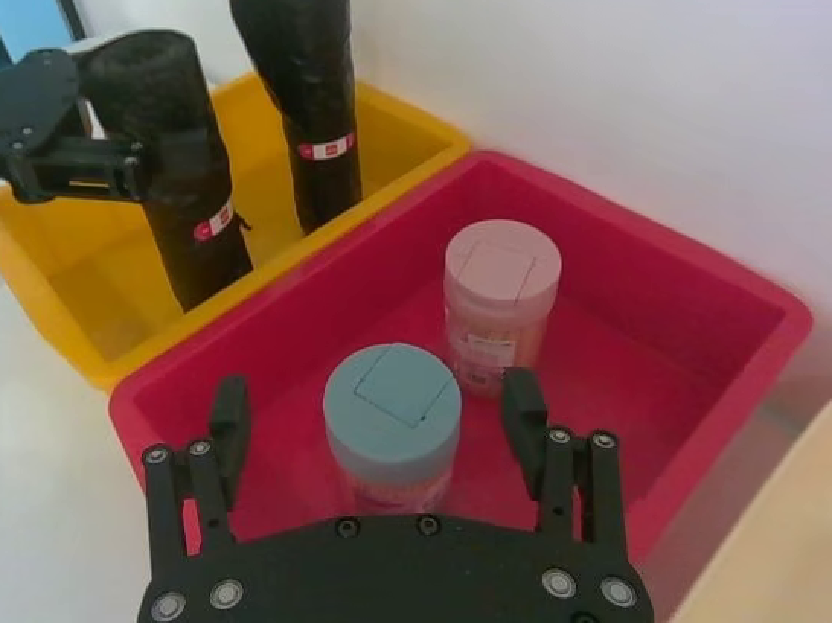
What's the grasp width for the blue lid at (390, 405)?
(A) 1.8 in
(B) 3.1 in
A
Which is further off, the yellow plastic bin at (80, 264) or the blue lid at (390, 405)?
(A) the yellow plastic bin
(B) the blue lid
A
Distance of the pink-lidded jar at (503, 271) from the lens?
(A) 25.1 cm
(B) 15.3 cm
A
